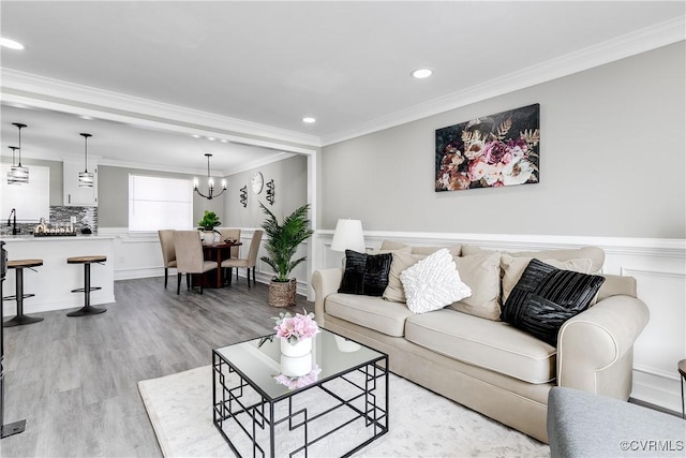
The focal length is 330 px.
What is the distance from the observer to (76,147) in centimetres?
552

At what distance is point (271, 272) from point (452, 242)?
12.3 feet

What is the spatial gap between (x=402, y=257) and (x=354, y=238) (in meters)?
0.97

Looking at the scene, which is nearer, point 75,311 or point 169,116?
point 169,116

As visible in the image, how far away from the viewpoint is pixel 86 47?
232 cm

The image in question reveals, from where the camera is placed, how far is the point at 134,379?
240 centimetres

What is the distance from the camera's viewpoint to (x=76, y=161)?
6.06 m

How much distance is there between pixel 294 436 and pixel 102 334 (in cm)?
272

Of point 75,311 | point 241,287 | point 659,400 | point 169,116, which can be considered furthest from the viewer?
point 241,287

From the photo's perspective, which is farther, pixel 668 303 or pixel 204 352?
pixel 204 352

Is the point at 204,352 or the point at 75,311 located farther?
the point at 75,311

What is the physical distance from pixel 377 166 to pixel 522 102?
1652mm

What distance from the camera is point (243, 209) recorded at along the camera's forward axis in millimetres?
7016

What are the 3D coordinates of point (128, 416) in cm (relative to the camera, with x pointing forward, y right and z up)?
(194, -125, -109)

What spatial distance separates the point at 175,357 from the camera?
2.80 metres

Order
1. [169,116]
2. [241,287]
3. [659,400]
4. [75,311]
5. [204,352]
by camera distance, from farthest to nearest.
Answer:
1. [241,287]
2. [75,311]
3. [169,116]
4. [204,352]
5. [659,400]

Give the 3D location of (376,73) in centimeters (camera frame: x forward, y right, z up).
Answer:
(273, 28, 127)

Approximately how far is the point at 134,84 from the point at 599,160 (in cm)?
374

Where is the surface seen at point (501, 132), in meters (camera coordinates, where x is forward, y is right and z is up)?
(2.81, 1.33, 0.81)

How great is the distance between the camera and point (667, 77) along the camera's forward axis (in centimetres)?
206

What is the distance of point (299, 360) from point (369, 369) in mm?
1122

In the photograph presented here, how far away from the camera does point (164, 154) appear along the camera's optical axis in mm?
6016

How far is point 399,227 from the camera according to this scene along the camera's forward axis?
3707 millimetres
